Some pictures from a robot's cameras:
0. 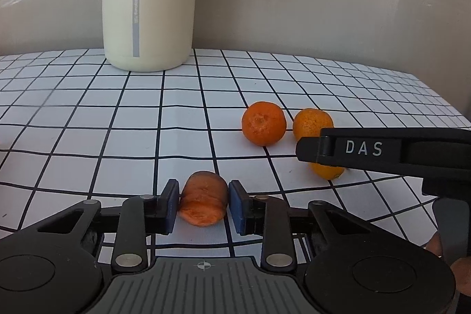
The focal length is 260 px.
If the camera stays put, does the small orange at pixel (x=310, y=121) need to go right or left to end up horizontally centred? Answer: left
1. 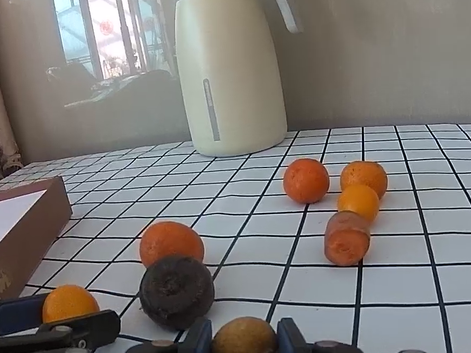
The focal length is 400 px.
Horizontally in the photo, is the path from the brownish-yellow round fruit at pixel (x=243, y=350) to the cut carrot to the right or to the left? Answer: right
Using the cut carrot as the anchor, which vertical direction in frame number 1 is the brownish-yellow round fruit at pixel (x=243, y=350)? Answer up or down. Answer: down
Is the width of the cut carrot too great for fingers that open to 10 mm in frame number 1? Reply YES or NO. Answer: YES
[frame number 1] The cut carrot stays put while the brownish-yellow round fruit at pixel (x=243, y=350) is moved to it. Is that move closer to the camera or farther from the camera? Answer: farther
